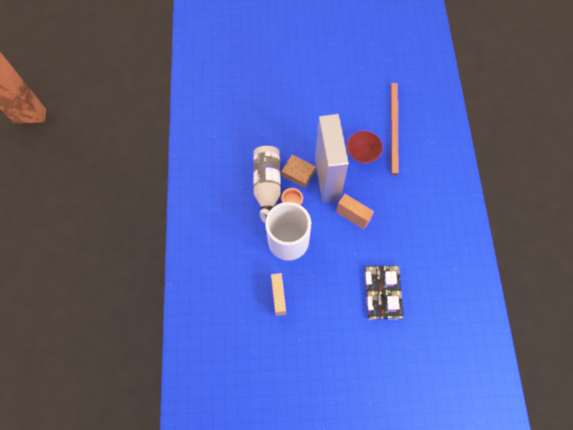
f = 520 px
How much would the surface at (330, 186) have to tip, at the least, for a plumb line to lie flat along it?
0°.
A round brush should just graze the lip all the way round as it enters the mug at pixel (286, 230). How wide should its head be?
8.1 centimetres.
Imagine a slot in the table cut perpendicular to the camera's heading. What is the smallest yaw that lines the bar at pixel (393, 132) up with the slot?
86°.
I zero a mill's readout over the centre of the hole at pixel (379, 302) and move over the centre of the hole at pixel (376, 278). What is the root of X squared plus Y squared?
5.0 centimetres.
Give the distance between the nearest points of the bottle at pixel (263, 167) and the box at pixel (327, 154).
8.3 centimetres.
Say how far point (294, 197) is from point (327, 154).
19.7 centimetres.
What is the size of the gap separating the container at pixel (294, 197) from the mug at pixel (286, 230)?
2.5 centimetres.
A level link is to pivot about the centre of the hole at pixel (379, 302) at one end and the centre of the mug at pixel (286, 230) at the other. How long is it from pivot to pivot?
23.6 centimetres.
